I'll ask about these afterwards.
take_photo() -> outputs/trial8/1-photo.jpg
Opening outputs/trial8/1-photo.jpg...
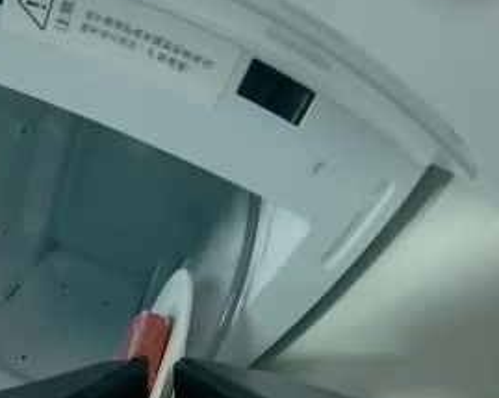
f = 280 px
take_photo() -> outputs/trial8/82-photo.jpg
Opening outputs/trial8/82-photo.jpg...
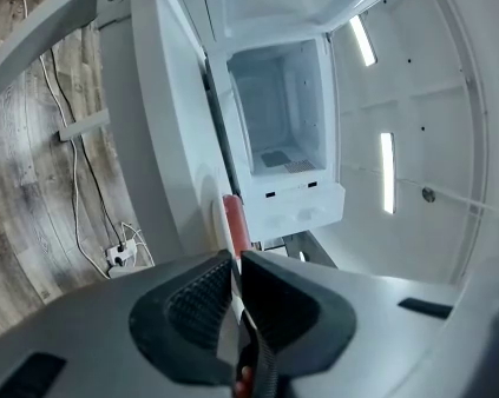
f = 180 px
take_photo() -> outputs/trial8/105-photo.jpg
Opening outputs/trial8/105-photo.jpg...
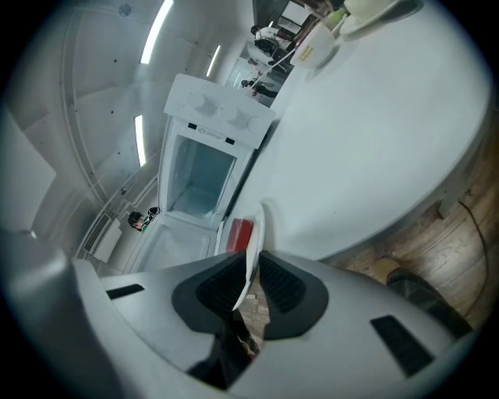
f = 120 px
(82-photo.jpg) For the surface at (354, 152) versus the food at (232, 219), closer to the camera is the food at (232, 219).
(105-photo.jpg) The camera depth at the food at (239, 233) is 15.3 centimeters.
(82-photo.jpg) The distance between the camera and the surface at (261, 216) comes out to 40.2 centimeters.
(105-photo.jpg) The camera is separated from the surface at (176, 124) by 24.3 centimeters.
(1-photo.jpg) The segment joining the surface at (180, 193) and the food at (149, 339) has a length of 24.4 centimeters.
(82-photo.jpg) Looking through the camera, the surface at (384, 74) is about 232.1 centimeters away.
